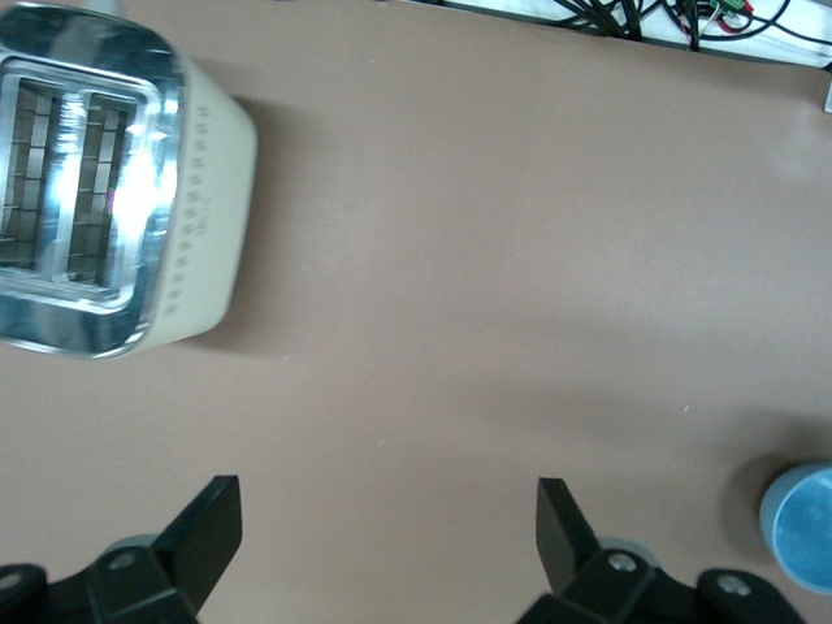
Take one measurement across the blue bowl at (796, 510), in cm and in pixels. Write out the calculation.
Actual span ≈ 11.2 cm
Edges: (795, 468), (795, 581)
Apparent span = 581 - 468 = 113 px
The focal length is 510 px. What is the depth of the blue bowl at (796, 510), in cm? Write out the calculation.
Depth = focal length · actual span / apparent span = 510 · 11.2 / 113 = 50.5 cm
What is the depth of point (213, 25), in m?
0.525
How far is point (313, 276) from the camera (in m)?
0.546
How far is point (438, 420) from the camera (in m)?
0.558
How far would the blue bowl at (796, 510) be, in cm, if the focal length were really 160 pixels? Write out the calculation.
Depth = focal length · actual span / apparent span = 160 · 11.2 / 113 = 15.9 cm
